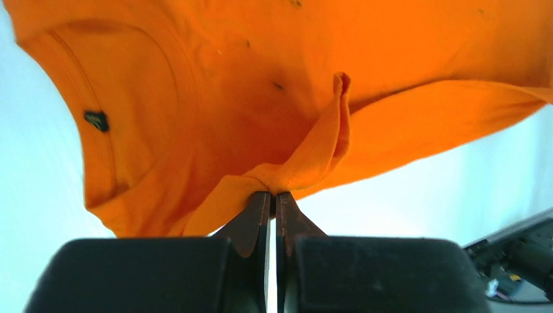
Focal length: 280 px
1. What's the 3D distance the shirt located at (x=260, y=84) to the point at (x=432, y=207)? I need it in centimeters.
30.0
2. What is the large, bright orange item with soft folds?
A piece of fabric, likely a shirt
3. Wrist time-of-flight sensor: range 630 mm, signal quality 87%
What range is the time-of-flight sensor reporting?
630 mm
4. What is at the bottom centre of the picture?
The two black jaws of a gripper are at the bottom centre.
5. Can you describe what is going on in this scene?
A black gripper is pinching the edge of an orange piece of fabric, probably a shirt, spread over a white surface. The fabric fills much of the upper part of the view, and some dark equipment is partly visible at the lower right.
